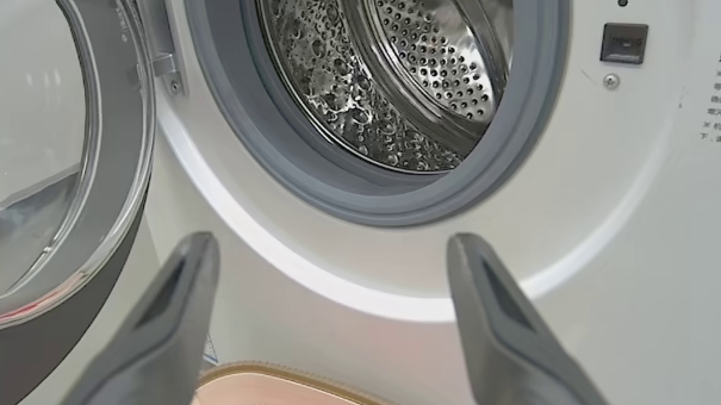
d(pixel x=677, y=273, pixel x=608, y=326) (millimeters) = 56
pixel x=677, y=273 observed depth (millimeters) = 330
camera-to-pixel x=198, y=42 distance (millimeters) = 498
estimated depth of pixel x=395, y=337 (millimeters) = 476
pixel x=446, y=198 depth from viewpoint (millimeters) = 422
